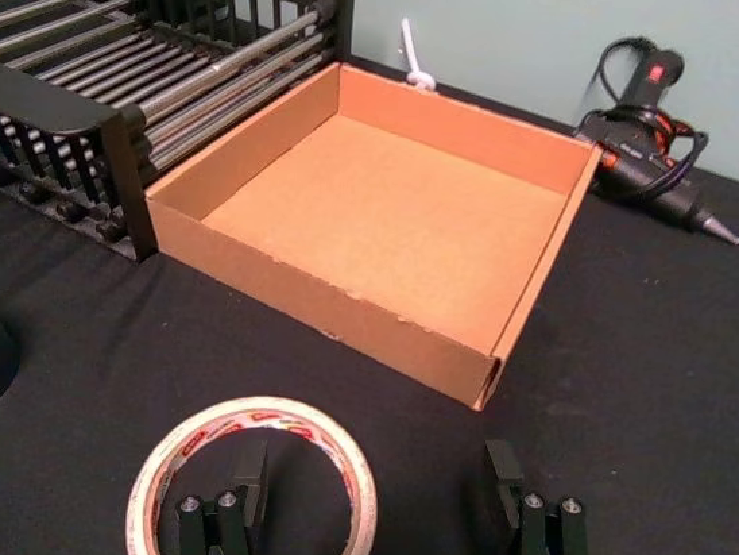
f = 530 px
Query: Quick one: depth of the white tape @ (256, 412), in cm? A rough figure will do.
Result: Its depth is about 23 centimeters.
Query: Hey, which is nearer the camera, the spot at pixel (612, 199) or the spot at pixel (461, 446)?
Result: Should be the spot at pixel (461, 446).
Query: Check whether the distance from the camera to the spot at pixel (642, 62) is below 20 centimeters.
Result: no
Query: Work out how far the spot at pixel (461, 446) is from the white tape @ (256, 412). (in cm) A rough figure will do.
Result: 9 centimeters
Query: How far off is the spot at pixel (343, 501) from the spot at pixel (612, 199), in cm? A rough figure will do.
Result: That's roughly 27 centimeters.
Query: Could you tell me how far apart the spot at pixel (461, 408) and the spot at pixel (557, 451) really are, in cm? A rough figure will do.
Result: Approximately 4 centimeters.
Query: Looking at this photo, is the spot at pixel (343, 501) or the spot at pixel (461, 408) farther from where the picture was taken?
Result: The spot at pixel (461, 408) is the farther one.
Query: What distance is the spot at pixel (8, 354) from the camera at, in cm? A rough figure will do.
Result: That's 23 centimeters.
